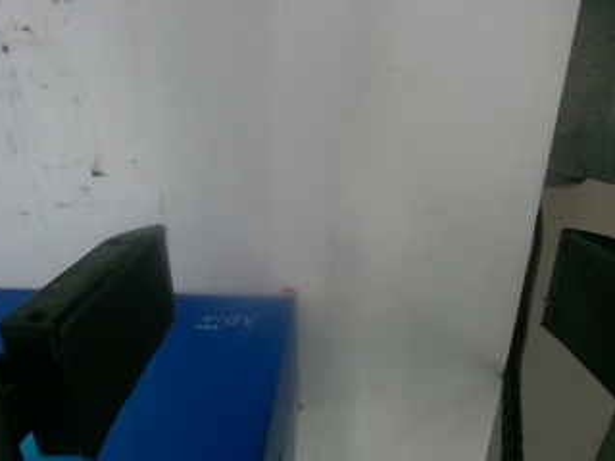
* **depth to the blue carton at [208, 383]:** 7.8 inches.
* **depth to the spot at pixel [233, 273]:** 10.4 inches.
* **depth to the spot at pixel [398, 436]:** 12.1 inches.
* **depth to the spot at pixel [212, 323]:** 9.5 inches.
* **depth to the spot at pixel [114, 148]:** 9.4 inches.
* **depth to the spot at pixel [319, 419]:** 12.0 inches.
